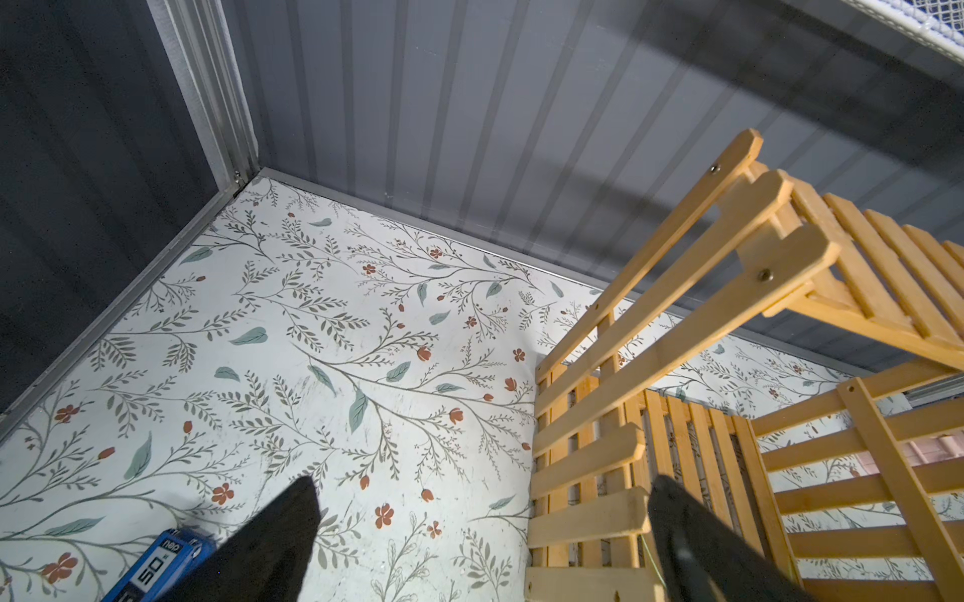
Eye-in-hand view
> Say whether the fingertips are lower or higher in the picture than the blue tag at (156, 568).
higher
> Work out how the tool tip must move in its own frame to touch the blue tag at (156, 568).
left: 20.7 centimeters, down: 15.1 centimeters, forward: 5.7 centimeters
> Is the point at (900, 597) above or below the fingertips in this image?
below
